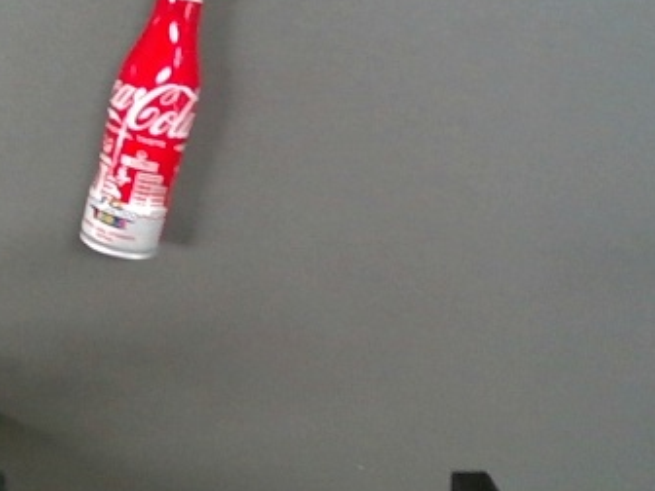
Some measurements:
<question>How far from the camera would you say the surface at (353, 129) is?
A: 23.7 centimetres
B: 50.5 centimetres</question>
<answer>B: 50.5 centimetres</answer>
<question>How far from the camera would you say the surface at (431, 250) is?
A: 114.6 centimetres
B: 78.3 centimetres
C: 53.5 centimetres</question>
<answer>C: 53.5 centimetres</answer>
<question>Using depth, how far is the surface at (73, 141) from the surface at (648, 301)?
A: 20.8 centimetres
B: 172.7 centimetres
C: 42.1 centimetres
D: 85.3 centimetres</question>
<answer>C: 42.1 centimetres</answer>
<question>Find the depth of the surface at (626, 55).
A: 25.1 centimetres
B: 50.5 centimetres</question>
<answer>B: 50.5 centimetres</answer>
